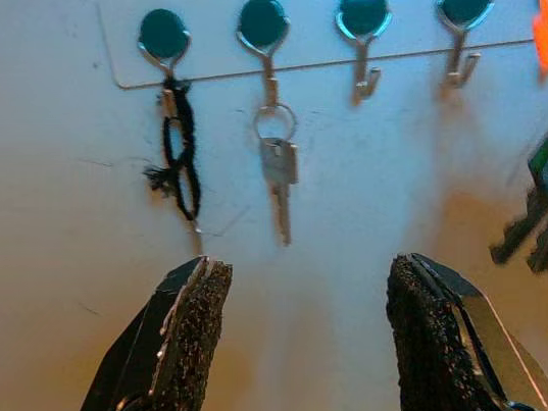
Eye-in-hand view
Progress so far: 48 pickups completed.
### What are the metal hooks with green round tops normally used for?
Hanging up small items

### What distance separates the silver key near (281,181) from the camera in centimeters? Number only.
17.7

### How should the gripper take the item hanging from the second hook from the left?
Grip it gently, lift it off the hook

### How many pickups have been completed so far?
48 pickups

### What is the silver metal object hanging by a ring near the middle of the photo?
It is a key.

### Give the depth of the spot at pixel (281,246) relative to the camera. (Unit: centimeters) Number only.
18.1

### Has the hooks near (362,65) got more than 10 centimetres of space between it and the camera?
Yes

